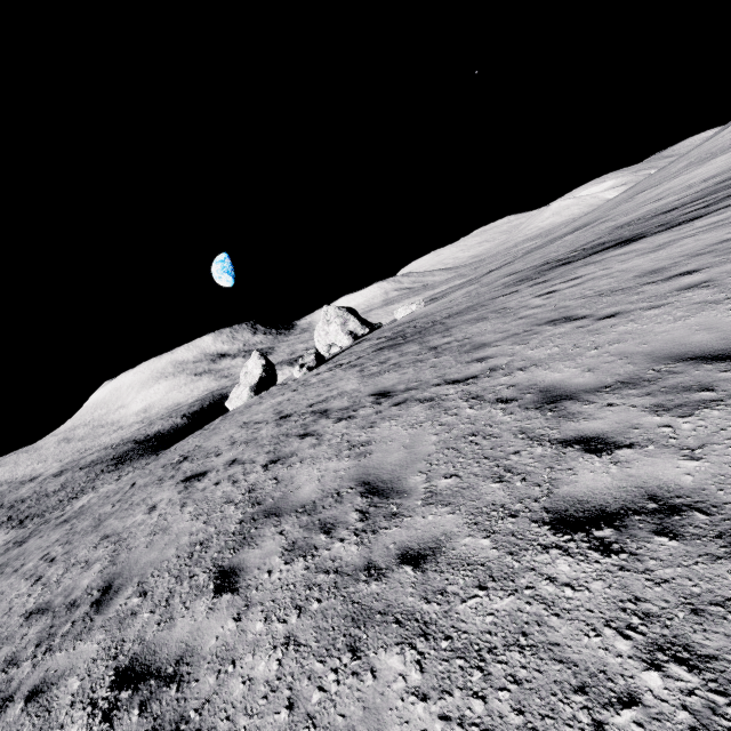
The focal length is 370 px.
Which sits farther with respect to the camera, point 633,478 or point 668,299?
point 668,299

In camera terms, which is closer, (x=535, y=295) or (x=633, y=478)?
(x=633, y=478)

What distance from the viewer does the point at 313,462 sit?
630 cm

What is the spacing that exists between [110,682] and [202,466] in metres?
7.34

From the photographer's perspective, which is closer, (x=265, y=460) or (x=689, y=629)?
(x=689, y=629)

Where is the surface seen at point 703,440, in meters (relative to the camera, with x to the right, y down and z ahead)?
(2.76, 0.61, 2.99)

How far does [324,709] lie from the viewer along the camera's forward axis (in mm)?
2293

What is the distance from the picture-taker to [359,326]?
1692 inches

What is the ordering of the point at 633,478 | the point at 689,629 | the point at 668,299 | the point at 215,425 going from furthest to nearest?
the point at 215,425 → the point at 668,299 → the point at 633,478 → the point at 689,629

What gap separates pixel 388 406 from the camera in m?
7.31

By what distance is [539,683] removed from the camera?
1.94m

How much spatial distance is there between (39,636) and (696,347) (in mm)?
9120

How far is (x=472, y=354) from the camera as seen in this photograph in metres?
8.23

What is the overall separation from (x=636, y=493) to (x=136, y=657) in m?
4.69

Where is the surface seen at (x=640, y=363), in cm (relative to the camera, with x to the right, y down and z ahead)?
(344, -2, 458)

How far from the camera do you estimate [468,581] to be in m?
2.69

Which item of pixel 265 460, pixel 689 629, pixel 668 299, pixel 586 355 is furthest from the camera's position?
pixel 265 460

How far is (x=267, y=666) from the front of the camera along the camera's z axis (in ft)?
9.08

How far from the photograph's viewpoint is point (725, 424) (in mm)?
3043

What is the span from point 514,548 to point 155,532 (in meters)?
6.40

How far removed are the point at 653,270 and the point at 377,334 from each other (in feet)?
69.9

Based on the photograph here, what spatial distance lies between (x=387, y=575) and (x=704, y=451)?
271 centimetres

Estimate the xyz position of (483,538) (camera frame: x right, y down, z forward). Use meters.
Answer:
(0.97, 1.42, 3.01)
